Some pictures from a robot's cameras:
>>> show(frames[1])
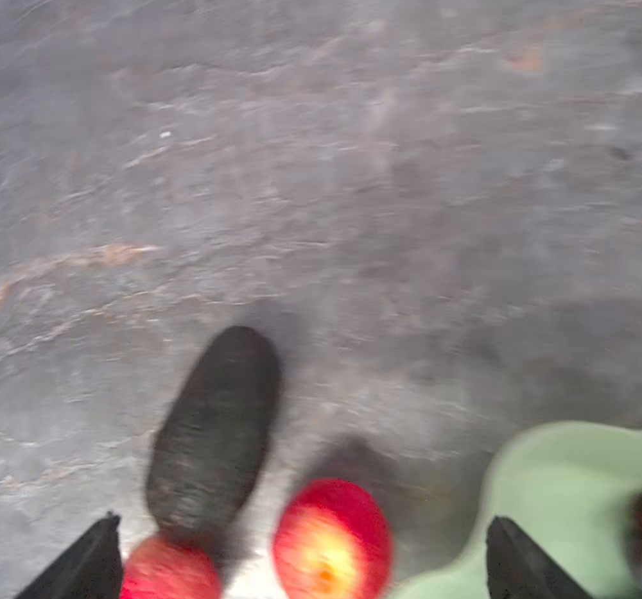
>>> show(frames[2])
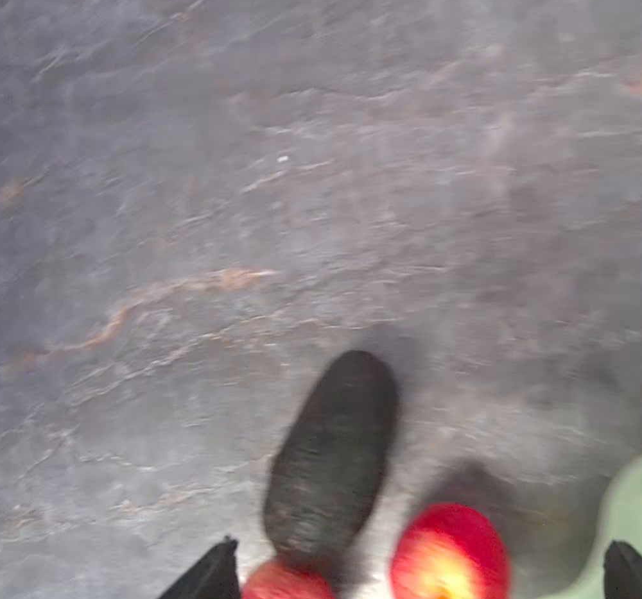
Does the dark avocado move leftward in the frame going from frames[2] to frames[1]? Yes
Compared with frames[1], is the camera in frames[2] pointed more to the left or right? Left
